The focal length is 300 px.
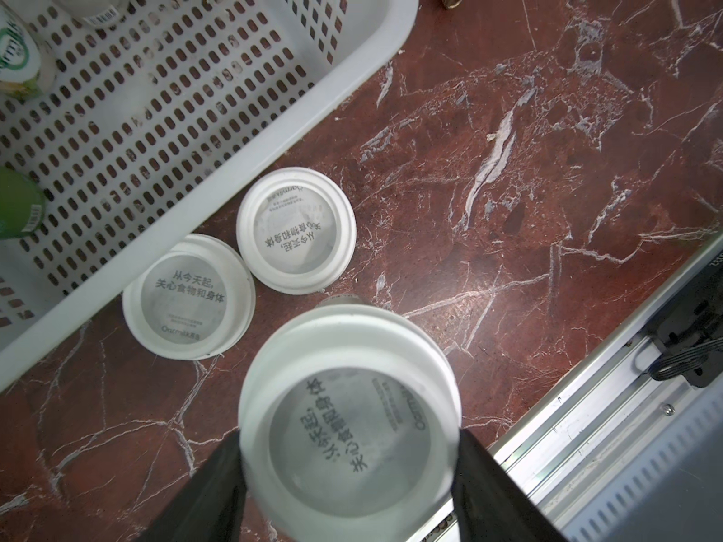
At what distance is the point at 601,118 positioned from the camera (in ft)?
0.908

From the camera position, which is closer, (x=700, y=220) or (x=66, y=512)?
(x=66, y=512)

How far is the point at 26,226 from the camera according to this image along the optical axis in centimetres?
20.8

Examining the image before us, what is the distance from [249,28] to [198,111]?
7.4 centimetres

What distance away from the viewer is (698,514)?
0.299m

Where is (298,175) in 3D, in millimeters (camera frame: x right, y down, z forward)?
(-37, -52, 176)

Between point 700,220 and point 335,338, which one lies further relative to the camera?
point 700,220

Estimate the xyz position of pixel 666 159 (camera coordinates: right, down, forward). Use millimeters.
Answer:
(273, -94, 285)

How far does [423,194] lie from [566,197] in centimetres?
12.9

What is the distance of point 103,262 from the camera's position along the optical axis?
0.761 ft

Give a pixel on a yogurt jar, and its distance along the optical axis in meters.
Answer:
[351, 422], 0.095 meters

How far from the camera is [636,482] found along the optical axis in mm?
290

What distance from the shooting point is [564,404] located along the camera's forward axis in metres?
0.283

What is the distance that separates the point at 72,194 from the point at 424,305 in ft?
0.959

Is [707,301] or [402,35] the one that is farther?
[707,301]

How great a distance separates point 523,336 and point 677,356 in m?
0.122

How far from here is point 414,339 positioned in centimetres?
9.1

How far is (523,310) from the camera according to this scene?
276 mm
